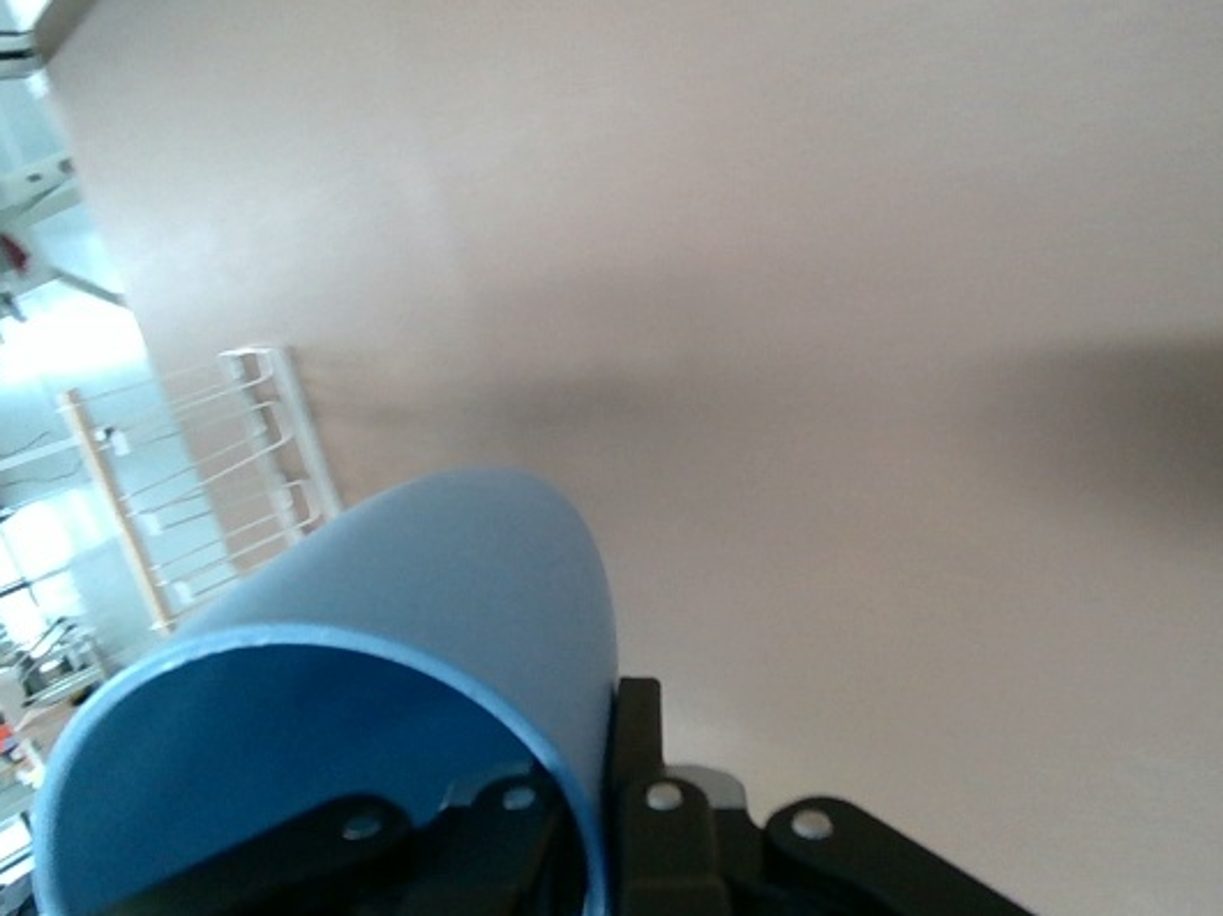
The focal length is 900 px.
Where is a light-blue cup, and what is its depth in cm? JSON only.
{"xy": [425, 647], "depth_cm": 11.6}
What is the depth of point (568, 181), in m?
0.52
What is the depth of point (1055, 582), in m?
0.40
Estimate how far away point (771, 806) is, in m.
0.60
